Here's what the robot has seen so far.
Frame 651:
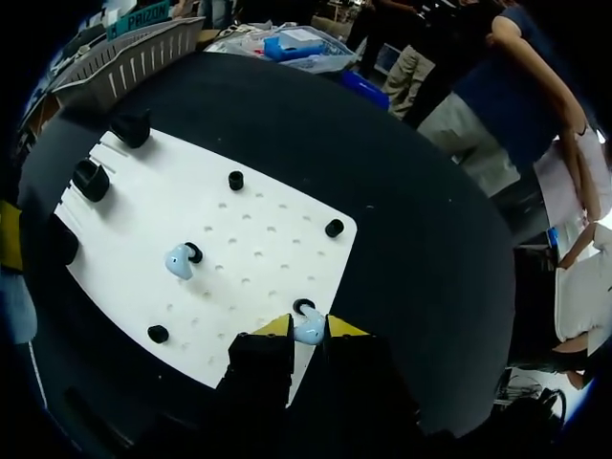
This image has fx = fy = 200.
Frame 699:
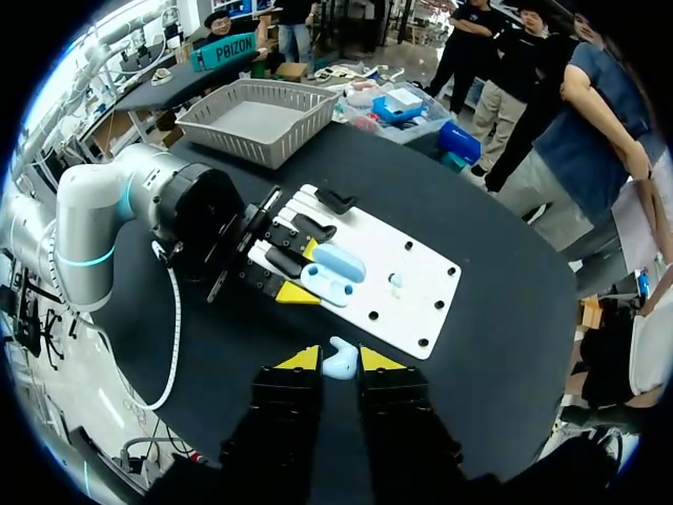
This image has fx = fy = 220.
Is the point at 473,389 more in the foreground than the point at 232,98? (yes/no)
Yes.

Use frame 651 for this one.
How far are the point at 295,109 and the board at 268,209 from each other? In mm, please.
143

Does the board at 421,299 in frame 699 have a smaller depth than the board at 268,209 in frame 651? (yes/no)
No.

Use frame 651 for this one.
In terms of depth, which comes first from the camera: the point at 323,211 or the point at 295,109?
point at 323,211

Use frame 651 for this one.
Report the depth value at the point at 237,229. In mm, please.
132

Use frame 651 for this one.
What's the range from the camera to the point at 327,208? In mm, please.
156

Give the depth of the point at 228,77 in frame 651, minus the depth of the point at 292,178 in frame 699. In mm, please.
-183

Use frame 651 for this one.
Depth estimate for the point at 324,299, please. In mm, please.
136

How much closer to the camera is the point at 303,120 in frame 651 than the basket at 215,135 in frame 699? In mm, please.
148

